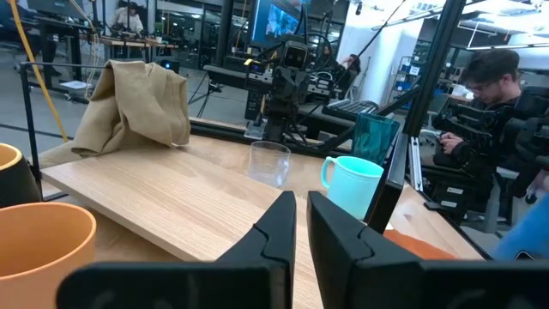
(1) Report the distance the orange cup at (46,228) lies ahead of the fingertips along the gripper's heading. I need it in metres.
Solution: 0.082 metres.
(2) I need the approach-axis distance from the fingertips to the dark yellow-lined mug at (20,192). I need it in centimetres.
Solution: 13.2 centimetres.
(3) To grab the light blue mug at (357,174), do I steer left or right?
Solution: Right.
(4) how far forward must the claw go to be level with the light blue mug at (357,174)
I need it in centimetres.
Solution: 31.1 centimetres.
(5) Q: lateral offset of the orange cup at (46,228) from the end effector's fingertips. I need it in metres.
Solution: Left 0.187 metres.
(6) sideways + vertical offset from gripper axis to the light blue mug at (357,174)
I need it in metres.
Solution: Right 0.117 metres / down 0.122 metres.
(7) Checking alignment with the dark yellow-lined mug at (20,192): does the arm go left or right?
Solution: Left.
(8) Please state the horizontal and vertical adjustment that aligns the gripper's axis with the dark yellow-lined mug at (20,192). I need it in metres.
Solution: Left 0.250 metres / down 0.063 metres.
